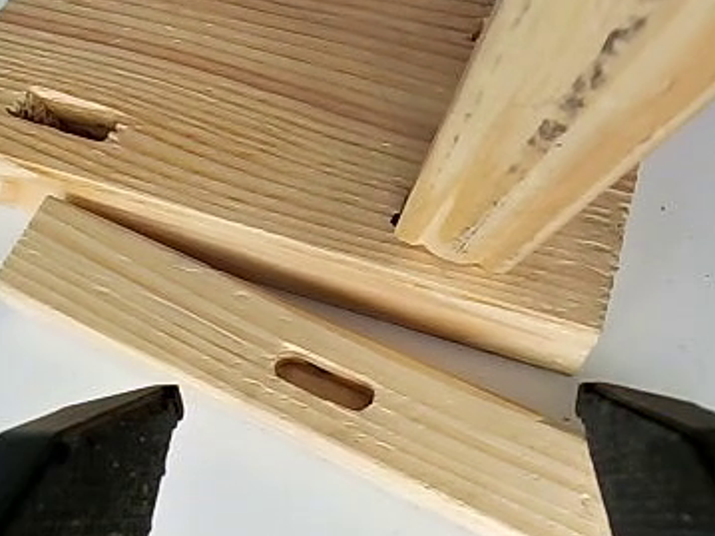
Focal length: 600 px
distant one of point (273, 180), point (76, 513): point (273, 180)
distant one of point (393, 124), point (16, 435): point (393, 124)
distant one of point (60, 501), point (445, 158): point (445, 158)
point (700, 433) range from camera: 67 mm
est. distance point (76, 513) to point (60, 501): 4 mm
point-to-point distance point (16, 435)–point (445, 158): 116 mm
